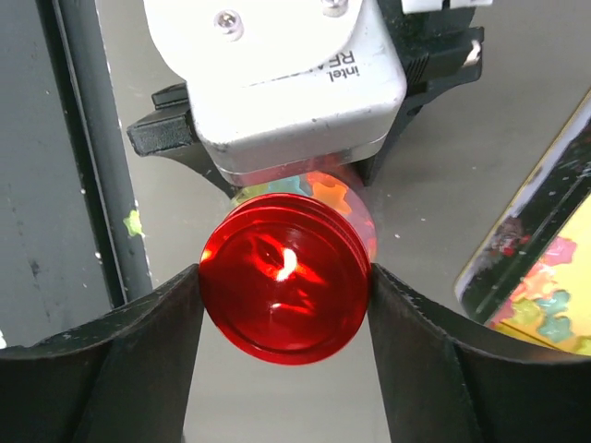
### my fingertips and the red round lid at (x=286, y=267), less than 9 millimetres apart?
no

